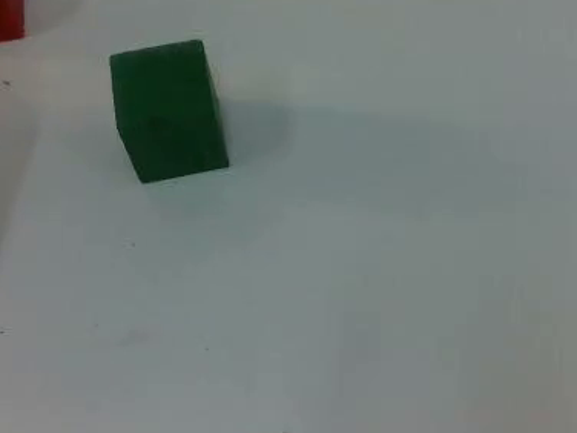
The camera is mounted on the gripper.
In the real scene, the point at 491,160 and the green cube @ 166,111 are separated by 17 cm, point to point.
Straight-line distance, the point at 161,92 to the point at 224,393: 15 cm.
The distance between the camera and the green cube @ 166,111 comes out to 46 cm.
